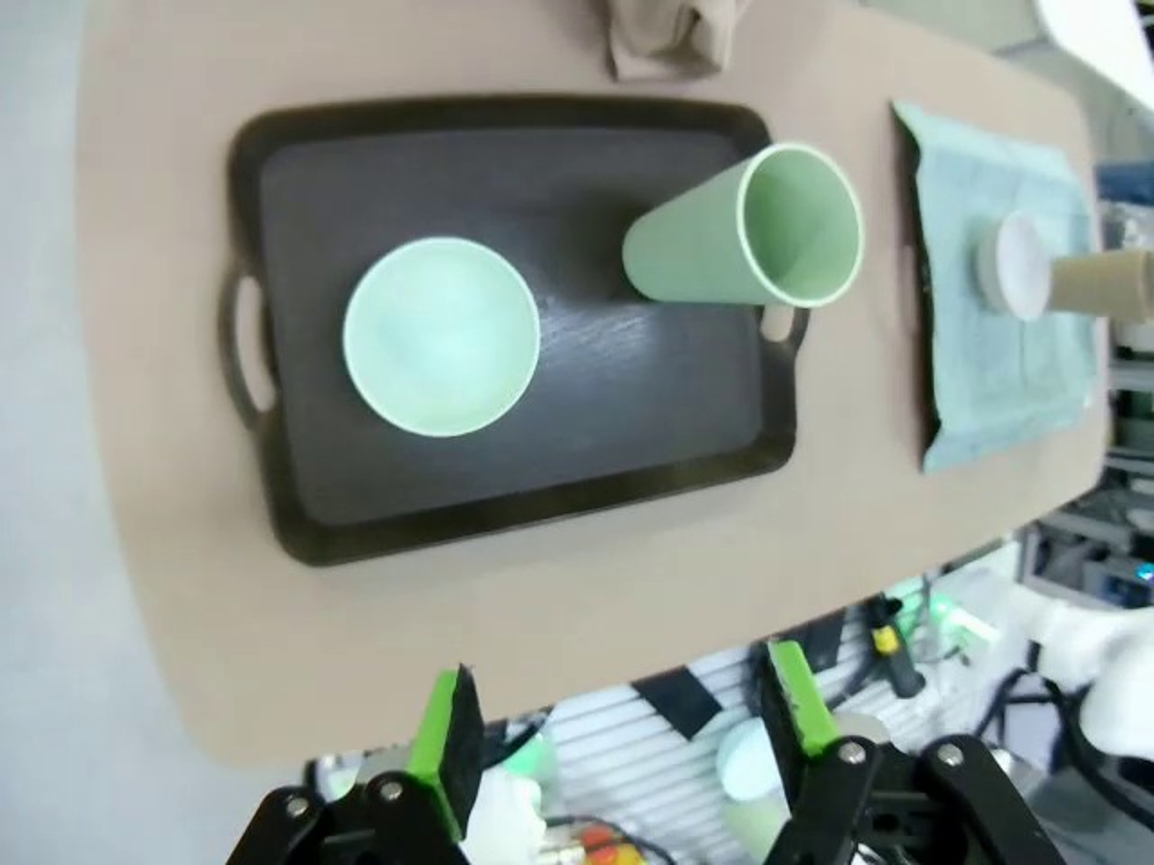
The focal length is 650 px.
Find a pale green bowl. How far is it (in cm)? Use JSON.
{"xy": [442, 325], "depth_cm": 39.4}
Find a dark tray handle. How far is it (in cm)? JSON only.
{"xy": [249, 382], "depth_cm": 37.5}
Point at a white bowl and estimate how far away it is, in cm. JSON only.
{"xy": [1016, 283], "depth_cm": 56.4}
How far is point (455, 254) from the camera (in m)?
0.38
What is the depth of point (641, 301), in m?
0.49
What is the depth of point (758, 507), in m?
0.59
